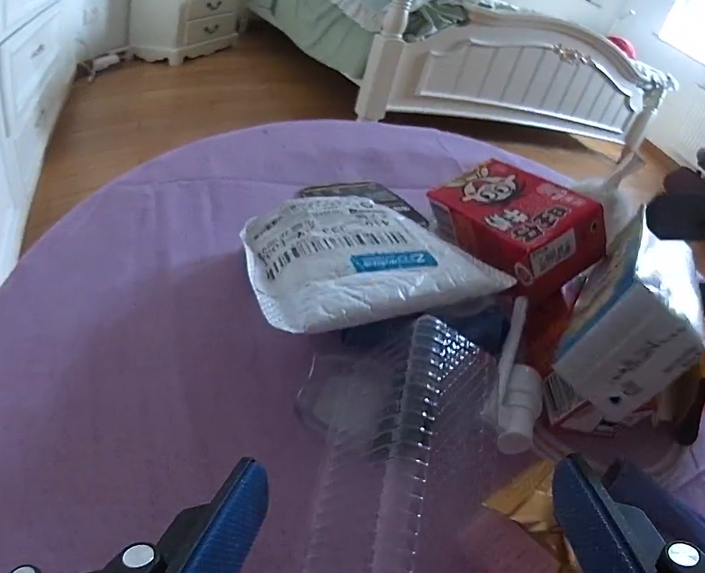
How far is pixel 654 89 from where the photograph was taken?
6.618ft

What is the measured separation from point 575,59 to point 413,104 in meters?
0.869

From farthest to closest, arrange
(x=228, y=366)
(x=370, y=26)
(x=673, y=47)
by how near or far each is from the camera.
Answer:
(x=673, y=47) → (x=370, y=26) → (x=228, y=366)

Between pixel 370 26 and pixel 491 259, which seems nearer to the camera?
pixel 491 259

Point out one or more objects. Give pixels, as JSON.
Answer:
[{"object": "clear ribbed plastic clamshell container", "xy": [402, 449]}]

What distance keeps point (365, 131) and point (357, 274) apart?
0.233 metres

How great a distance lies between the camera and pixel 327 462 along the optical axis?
0.168 metres

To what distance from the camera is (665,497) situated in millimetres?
143

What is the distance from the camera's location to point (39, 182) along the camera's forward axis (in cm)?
121.9

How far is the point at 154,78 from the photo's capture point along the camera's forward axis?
195.1 centimetres

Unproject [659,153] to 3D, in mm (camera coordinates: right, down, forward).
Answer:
(2369, -1169, 2816)

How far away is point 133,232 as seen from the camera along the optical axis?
235mm

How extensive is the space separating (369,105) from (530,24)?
0.766m

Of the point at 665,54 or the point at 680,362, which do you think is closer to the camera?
the point at 680,362

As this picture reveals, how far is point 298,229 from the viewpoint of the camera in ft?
0.655

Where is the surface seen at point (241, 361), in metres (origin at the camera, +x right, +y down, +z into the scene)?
(-0.050, 0.032, 0.194)

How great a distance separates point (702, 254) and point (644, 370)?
93.01 inches

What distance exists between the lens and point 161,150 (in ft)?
4.666
